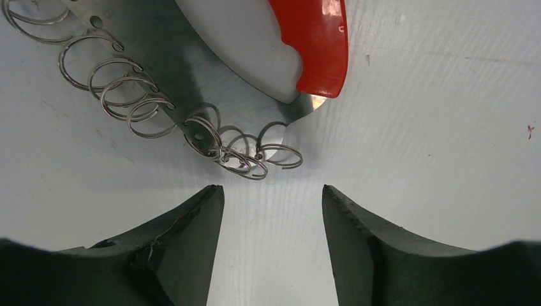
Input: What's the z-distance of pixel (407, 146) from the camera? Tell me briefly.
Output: Close to 16.3 cm.
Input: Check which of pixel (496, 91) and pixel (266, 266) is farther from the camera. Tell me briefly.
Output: Pixel (266, 266) is further away.
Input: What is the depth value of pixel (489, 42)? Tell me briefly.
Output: 12.8 cm, roughly.
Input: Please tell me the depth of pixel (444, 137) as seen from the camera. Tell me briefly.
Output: It's about 16.1 cm away.
